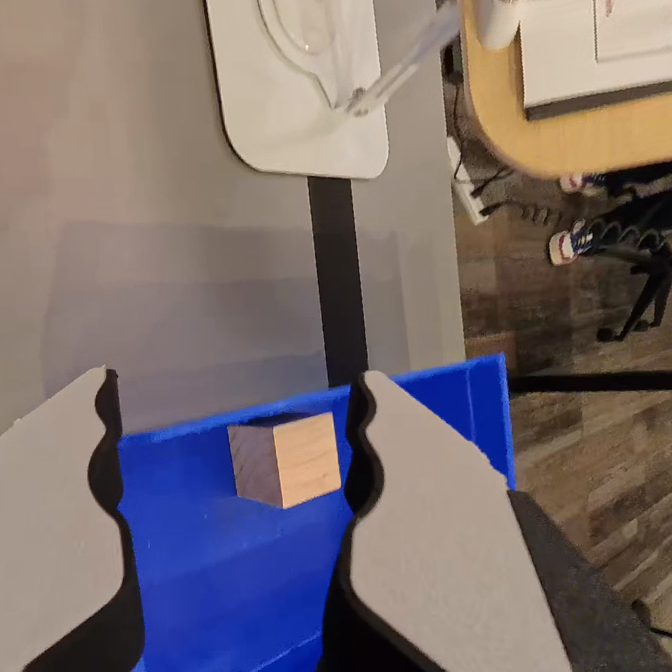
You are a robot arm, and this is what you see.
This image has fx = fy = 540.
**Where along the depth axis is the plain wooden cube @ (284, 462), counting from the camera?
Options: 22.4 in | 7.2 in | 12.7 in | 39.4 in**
12.7 in

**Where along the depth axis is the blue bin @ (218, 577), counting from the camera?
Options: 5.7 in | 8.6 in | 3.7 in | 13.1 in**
13.1 in

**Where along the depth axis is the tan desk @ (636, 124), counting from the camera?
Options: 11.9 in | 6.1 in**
11.9 in

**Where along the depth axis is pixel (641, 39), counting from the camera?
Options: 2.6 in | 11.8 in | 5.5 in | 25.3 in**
11.8 in

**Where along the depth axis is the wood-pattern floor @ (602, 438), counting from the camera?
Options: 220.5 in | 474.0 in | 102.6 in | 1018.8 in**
102.6 in

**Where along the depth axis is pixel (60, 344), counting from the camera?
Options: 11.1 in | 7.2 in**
11.1 in

